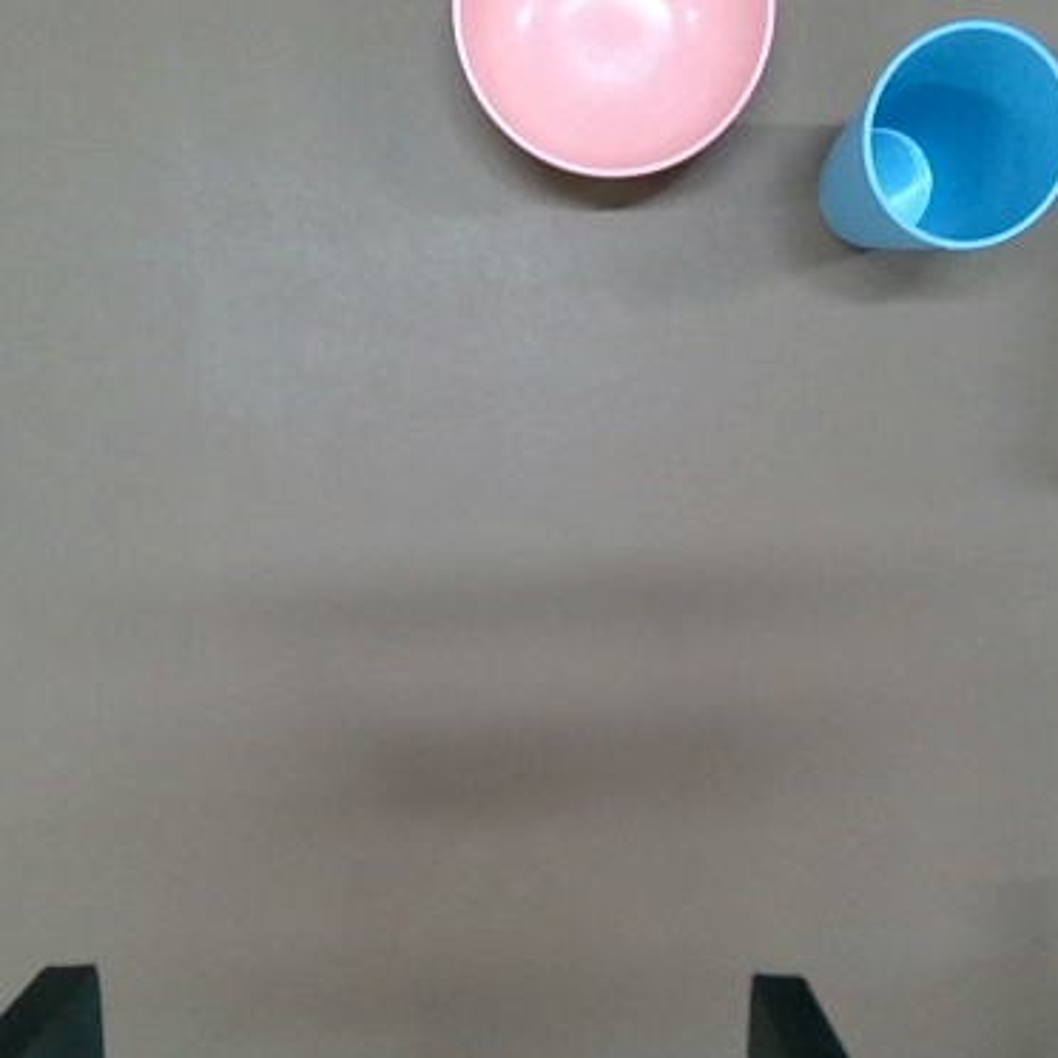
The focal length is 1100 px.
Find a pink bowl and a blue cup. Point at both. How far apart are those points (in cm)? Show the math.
Pink bowl: at (610, 24), depth ≈ 49.7 cm
Blue cup: at (959, 152), depth ≈ 49.2 cm
Difference in the image plane ≈ 16.8 cm
Depth difference = 49.7 - 49.2 = 0.5 cm
Distance = sqrt(difference in the image plane^2 + depth difference^2) = sqrt(16.8^2 + 0.5^2) = 16.8 cm
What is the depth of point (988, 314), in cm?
53.5
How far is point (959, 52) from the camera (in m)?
0.429
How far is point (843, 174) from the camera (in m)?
0.466
